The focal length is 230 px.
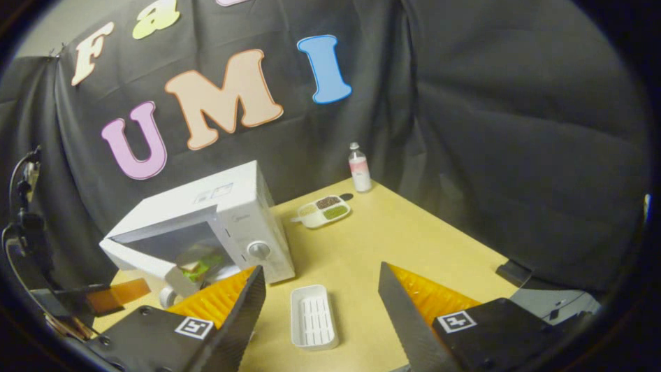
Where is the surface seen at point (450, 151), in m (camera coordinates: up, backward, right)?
(0.162, -0.856, 0.517)

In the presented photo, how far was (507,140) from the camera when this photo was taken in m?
0.58

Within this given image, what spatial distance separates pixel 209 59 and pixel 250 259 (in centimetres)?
73.9

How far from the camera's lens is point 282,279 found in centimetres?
45.0

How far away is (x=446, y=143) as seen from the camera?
0.86m

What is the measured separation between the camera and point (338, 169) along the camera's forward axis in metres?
0.89

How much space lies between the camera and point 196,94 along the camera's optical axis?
2.016 feet

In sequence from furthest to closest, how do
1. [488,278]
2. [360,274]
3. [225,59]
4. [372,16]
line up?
[372,16] → [225,59] → [360,274] → [488,278]

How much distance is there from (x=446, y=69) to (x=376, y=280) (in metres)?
0.87

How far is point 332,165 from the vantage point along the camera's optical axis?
880 millimetres

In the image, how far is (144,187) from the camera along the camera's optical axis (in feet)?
2.16

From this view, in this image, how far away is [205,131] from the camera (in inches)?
26.64

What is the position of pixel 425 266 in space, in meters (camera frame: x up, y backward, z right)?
(-0.192, -0.412, 0.199)

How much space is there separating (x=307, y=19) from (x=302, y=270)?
959 mm

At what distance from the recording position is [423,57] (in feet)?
2.49

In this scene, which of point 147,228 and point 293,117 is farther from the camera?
point 293,117

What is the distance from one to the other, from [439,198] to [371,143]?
0.47 m

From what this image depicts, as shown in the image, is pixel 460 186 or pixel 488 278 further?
pixel 460 186

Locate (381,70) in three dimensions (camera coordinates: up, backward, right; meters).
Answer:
(0.526, -0.788, 0.214)

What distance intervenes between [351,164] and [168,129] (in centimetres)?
67.8

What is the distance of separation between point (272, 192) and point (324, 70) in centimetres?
56.2

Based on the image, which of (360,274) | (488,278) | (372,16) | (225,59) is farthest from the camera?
(372,16)
